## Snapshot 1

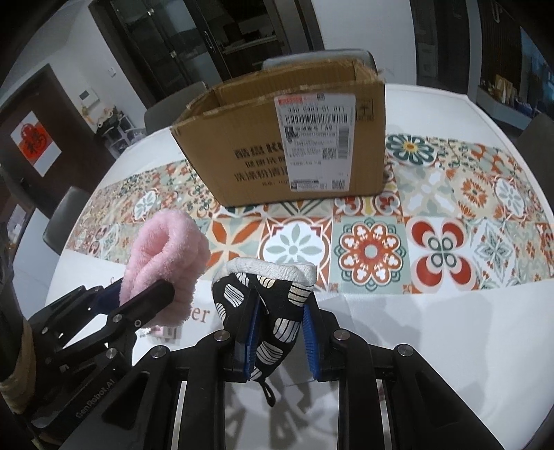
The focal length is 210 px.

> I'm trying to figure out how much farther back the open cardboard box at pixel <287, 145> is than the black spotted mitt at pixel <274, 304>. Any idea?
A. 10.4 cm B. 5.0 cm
A. 10.4 cm
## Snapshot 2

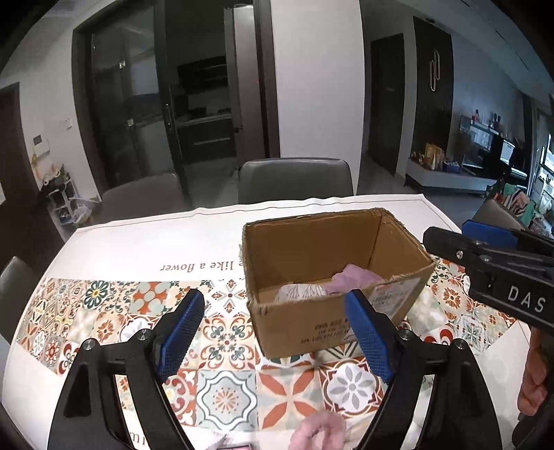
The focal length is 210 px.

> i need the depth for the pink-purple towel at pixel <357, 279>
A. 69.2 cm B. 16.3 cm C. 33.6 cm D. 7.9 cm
C. 33.6 cm
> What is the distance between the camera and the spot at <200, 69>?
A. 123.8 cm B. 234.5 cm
B. 234.5 cm
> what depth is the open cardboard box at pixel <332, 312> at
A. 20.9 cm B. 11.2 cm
A. 20.9 cm
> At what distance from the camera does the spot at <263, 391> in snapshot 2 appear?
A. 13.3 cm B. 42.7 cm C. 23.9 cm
C. 23.9 cm
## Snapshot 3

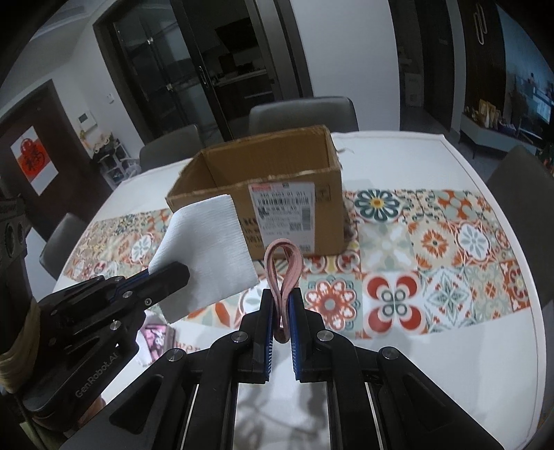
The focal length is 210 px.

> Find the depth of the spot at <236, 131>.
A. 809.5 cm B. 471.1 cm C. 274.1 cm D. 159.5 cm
C. 274.1 cm
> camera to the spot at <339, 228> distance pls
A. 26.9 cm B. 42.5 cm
A. 26.9 cm
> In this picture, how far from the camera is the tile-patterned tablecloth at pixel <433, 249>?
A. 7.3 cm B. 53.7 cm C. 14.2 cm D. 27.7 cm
D. 27.7 cm
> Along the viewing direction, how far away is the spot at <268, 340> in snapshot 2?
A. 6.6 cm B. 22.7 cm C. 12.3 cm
B. 22.7 cm
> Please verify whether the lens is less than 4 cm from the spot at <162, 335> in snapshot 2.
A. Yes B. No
B. No
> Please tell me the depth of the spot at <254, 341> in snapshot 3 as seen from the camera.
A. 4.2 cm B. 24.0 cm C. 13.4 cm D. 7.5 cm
D. 7.5 cm
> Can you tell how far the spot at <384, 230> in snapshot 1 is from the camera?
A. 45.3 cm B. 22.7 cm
B. 22.7 cm
